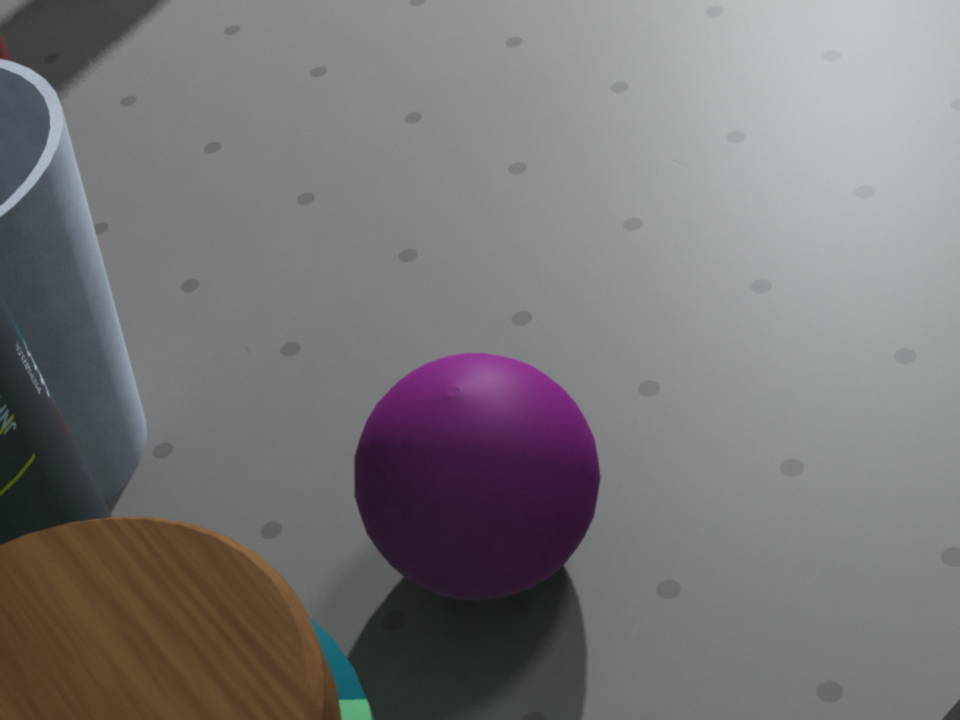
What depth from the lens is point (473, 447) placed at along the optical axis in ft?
1.272

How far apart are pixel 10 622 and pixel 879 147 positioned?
0.325 metres

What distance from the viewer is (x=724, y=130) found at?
1.748 feet

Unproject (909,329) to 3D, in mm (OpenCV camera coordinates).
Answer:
(110, -8, 463)

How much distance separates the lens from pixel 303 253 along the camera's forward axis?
52.8 centimetres

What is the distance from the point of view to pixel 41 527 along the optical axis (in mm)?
362

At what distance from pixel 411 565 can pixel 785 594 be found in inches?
3.39

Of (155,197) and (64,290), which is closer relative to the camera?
(64,290)

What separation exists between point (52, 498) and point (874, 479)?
193 millimetres

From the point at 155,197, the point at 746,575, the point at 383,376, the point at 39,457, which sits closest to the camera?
the point at 39,457

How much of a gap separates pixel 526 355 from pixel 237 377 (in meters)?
0.081

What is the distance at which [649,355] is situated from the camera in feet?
1.551

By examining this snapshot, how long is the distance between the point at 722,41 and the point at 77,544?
346mm

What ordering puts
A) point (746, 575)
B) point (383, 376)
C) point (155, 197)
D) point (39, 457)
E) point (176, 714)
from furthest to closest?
point (155, 197), point (383, 376), point (746, 575), point (39, 457), point (176, 714)

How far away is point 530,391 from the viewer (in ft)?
1.308

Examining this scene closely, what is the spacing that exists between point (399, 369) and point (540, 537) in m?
0.105

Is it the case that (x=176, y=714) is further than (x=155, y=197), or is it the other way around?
(x=155, y=197)

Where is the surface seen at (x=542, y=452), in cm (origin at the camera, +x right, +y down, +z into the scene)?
(1.4, 2.0, 39.2)

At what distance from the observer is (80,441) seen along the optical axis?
1.478 feet

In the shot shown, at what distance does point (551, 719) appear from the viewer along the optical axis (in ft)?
1.308

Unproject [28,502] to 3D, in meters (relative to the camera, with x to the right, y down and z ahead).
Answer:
(-0.090, 0.028, 0.357)

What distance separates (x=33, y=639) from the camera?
0.262 meters
